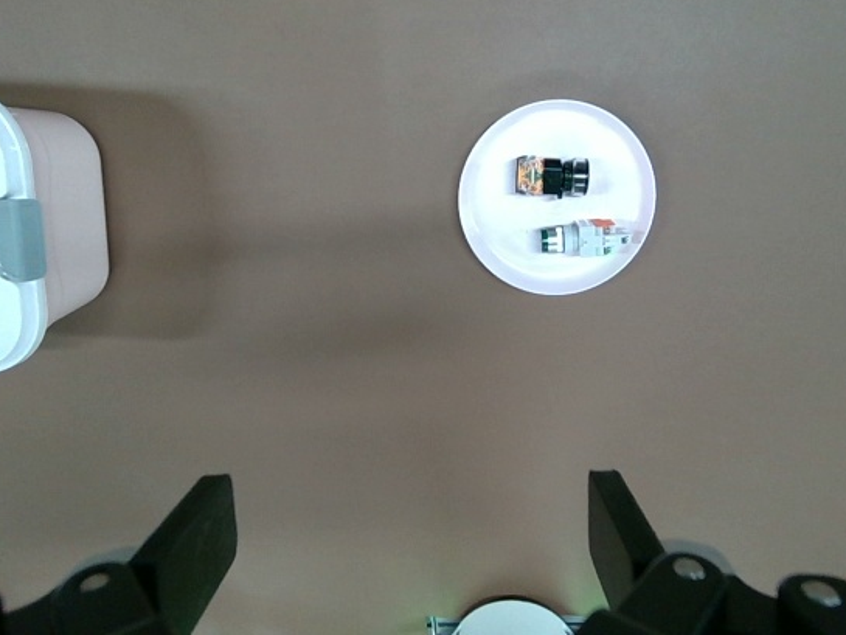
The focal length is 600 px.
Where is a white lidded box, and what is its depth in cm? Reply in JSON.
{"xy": [13, 249], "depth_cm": 46.1}
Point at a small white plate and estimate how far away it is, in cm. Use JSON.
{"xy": [629, 165], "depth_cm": 56.4}
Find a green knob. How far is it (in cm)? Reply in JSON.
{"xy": [587, 236], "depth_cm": 55.4}
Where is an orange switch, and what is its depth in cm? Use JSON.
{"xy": [551, 174], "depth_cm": 54.6}
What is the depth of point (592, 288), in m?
0.60
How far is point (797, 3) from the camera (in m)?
0.53
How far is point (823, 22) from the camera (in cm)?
53.3
